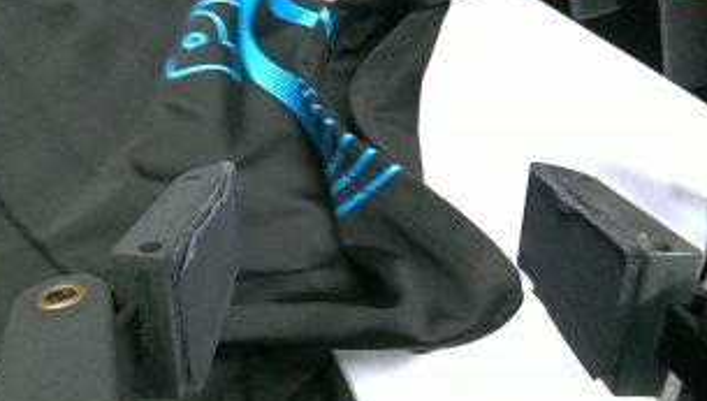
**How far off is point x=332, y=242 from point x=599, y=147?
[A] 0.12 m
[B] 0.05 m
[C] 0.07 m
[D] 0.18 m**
D

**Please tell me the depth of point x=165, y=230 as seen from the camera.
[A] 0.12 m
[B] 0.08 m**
B

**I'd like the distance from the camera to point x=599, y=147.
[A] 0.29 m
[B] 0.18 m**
A

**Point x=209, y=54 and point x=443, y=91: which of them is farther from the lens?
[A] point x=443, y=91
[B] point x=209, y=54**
A

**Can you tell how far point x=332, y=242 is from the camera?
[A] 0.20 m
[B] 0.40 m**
A

